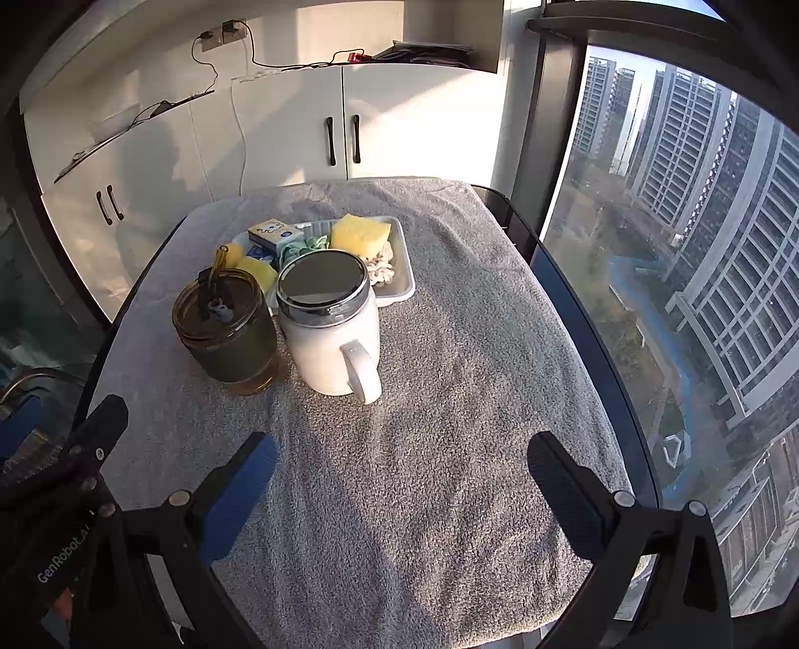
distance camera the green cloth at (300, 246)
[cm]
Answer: 38.1 cm.
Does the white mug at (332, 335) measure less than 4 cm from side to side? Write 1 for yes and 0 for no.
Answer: 0
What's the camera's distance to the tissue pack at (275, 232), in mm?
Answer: 388 mm.
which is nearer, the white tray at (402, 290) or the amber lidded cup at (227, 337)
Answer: The amber lidded cup.
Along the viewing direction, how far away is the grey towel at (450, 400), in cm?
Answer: 29.7 cm.
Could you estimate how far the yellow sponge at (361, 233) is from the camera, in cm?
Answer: 37.1 cm.
